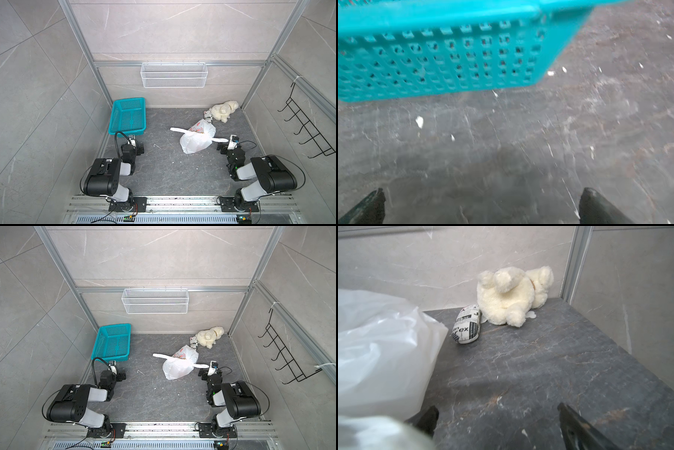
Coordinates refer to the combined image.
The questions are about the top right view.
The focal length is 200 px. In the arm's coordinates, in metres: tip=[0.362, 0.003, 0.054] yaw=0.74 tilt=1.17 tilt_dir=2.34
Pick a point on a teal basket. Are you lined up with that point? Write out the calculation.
Teal basket: at (414, 7)
Where the gripper would land, going straight down: (487, 221)
Error right in the picture ≈ -0.025 m
Error up in the picture ≈ 0.058 m
Picture right, in the arm's axes = (cos(yaw), sin(yaw)) = (cos(0.74), sin(0.74)) = (0.738, 0.674)
Picture up, in the arm's axes = (-sin(yaw), cos(yaw)) = (-0.674, 0.738)
Move = error right × picture right + error up × picture up = -0.025 × (0.738, 0.674) + 0.058 × (-0.674, 0.738) = (-0.058, 0.026) m
New position = tip + move = (0.362, 0.003) + (-0.058, 0.026) = (0.304, 0.029) m
Distance to move = √((-0.058)² + 0.026²) = 0.064 m
Lined up (within 0.02 m)? 0.064 ≥ 0.02, so no
